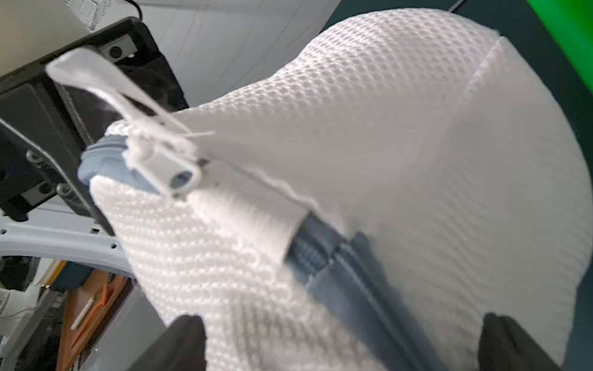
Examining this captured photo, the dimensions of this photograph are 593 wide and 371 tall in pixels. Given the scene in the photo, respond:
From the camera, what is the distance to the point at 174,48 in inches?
27.62

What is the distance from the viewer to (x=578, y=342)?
0.285 metres

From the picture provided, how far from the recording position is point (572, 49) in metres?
0.248

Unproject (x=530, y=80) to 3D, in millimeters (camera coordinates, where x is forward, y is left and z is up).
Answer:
(130, -82, 34)

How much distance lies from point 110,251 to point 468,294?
0.449 m

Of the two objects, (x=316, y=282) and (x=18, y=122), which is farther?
(x=18, y=122)

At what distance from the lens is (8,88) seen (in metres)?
0.179

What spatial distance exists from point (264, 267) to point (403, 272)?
33 mm

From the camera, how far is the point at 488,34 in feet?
0.437

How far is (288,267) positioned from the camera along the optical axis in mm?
94

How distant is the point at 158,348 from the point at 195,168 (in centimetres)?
3.6

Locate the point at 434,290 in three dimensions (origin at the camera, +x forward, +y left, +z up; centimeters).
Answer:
(10.1, -3.4, -2.3)

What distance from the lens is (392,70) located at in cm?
12.4

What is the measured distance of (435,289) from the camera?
101 mm

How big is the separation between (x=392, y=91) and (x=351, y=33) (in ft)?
0.107

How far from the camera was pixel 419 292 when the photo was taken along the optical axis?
0.099 m

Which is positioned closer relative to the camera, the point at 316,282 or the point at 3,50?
the point at 316,282

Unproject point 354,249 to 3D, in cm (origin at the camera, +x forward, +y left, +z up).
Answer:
(8.9, -1.3, -1.2)

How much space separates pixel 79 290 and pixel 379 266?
1.179 meters

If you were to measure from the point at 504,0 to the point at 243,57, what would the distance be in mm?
467
